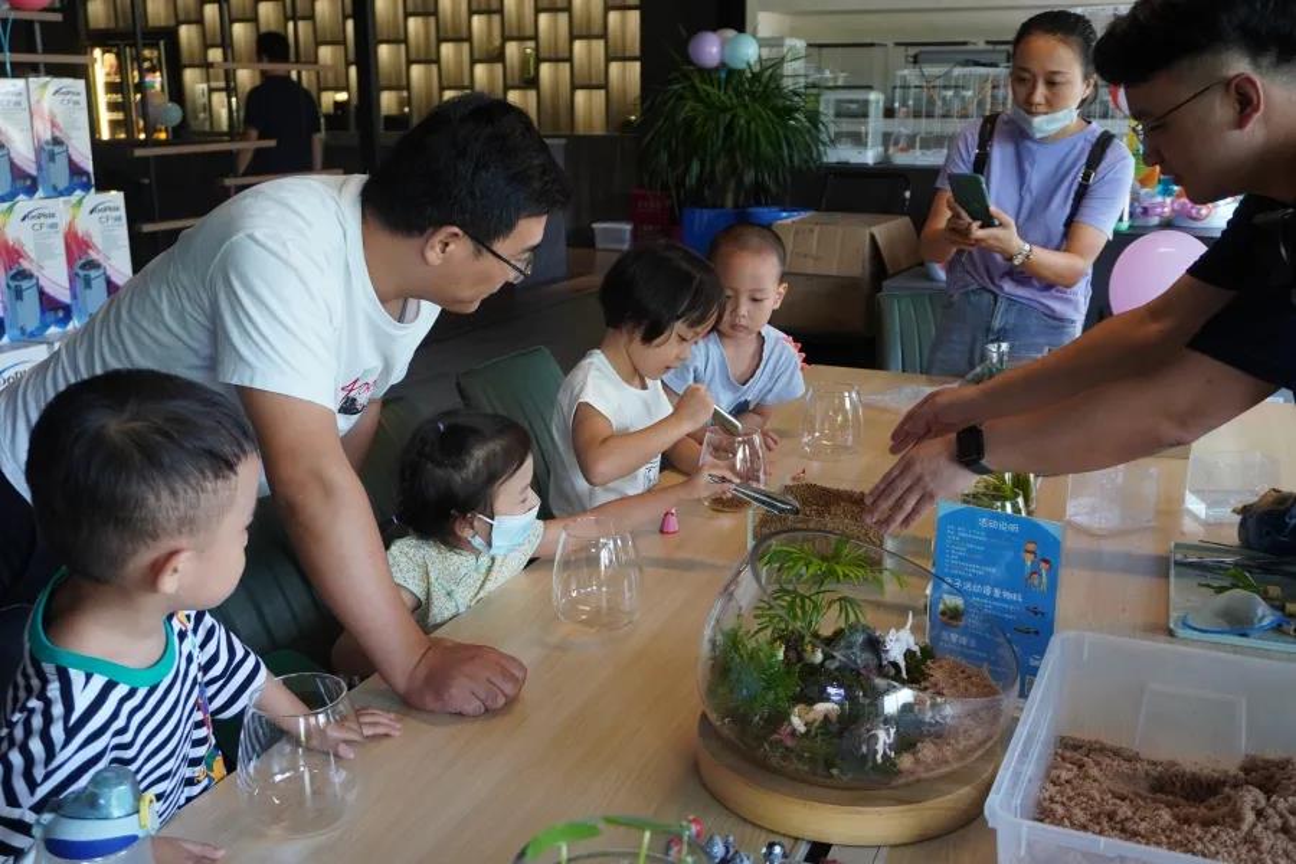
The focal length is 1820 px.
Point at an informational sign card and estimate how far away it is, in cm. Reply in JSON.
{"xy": [995, 583], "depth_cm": 184.3}
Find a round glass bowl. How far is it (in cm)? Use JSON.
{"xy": [851, 666], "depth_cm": 162.6}
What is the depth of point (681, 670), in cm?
189.3
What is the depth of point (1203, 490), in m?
2.38
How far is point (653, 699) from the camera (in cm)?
183.2
